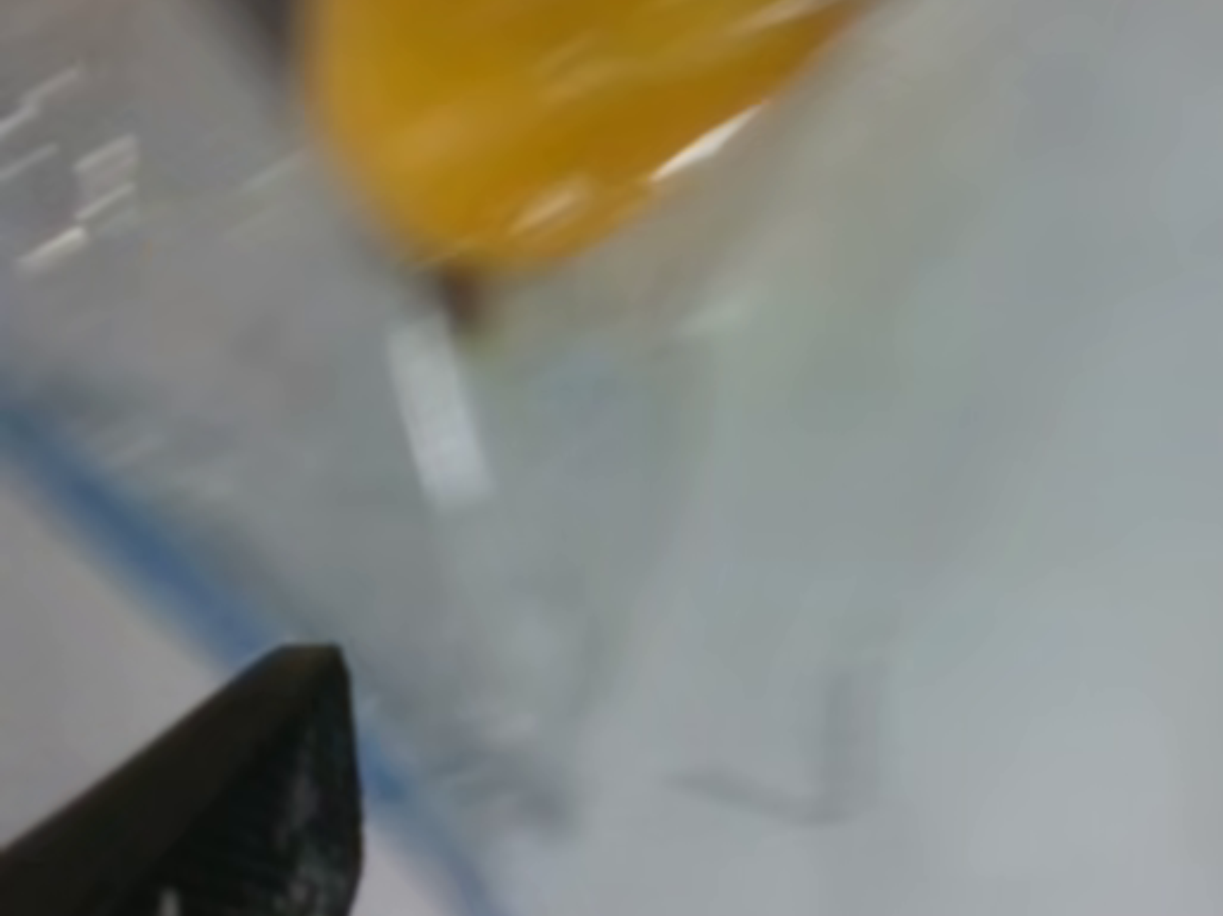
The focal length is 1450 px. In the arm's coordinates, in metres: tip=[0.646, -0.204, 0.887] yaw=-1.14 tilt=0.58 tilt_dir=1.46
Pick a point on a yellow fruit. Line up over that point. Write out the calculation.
Yellow fruit: pixel (541, 1)
Where the gripper would land: (1180, 462)
Gap right in the image ≈ -0.101 m
Gap up in the image ≈ 0.078 m
Image right, in the arm's axes = (cos(yaw), sin(yaw)) = (cos(-1.14), sin(-1.14)) = (0.418, -0.909)
Image up, in the arm's axes = (-sin(yaw), cos(yaw)) = (0.909, 0.418)
Move = gap right * image right + gap up * image up = -0.101 * (0.418, -0.909) + 0.078 * (0.909, 0.418) = (0.029, 0.124) m
Goal = tip + move = (0.646, -0.204) + (0.029, 0.124) = (0.675, -0.080) m
Length of the move = sqrt(0.029^2 + 0.124^2) = 0.127 m
Lined up before the move (within 0.02 m)? 0.127 >= 0.02, so no
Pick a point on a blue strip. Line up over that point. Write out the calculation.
Blue strip: pixel (129, 536)
Where the gripper would land: (1180, 462)
Gap right in the image ≈ -0.258 m
Gap up in the image ≈ -0.040 m
Image right, in the arm's axes = (cos(yaw), sin(yaw)) = (cos(-1.14), sin(-1.14)) = (0.418, -0.909)
Image up, in the arm's axes = (-sin(yaw), cos(yaw)) = (0.909, 0.418)
Move = gap right * image right + gap up * image up = -0.258 * (0.418, -0.909) + (-0.040) * (0.909, 0.418) = (-0.144, 0.218) m
Goal = tip + move = (0.646, -0.204) + (-0.144, 0.218) = (0.502, 0.014) m
Length of the move = sqrt((-0.144)^2 + 0.218^2) = 0.261 m
Lined up before the move (within 0.02 m)? 0.261 >= 0.02, so no
